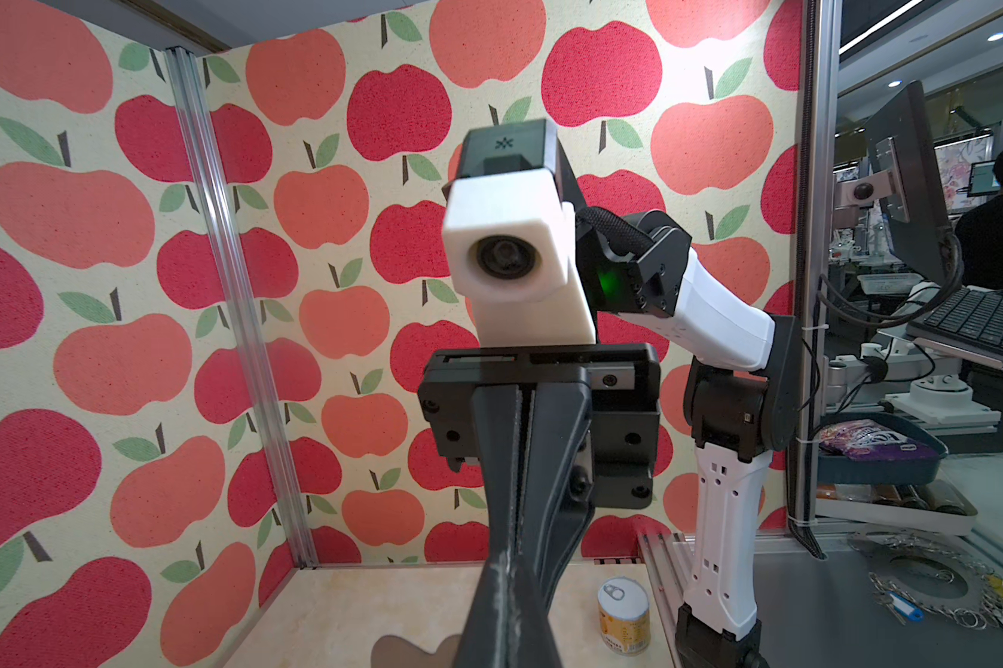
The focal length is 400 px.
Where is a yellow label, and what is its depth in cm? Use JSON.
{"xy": [623, 617], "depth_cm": 57.3}
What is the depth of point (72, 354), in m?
0.544
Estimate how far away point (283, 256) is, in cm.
78.7
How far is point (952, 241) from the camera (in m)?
0.423
